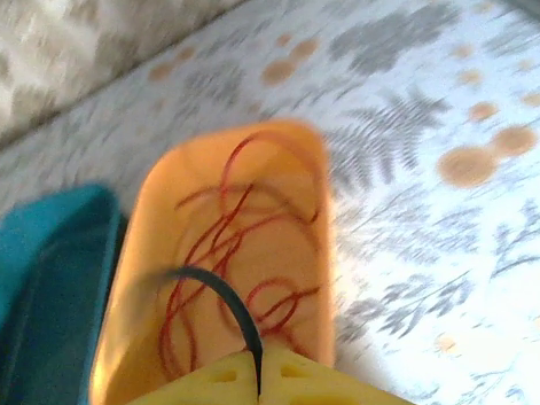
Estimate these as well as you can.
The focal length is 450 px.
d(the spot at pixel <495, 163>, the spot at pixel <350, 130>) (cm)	12.6
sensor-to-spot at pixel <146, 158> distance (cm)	50.3
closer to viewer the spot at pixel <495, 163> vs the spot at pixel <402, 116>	spot at pixel <495, 163>
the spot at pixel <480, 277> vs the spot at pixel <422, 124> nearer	spot at pixel <480, 277>
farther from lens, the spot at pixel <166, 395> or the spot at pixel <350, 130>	spot at pixel <350, 130>
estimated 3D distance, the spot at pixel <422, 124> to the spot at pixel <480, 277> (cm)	14.6
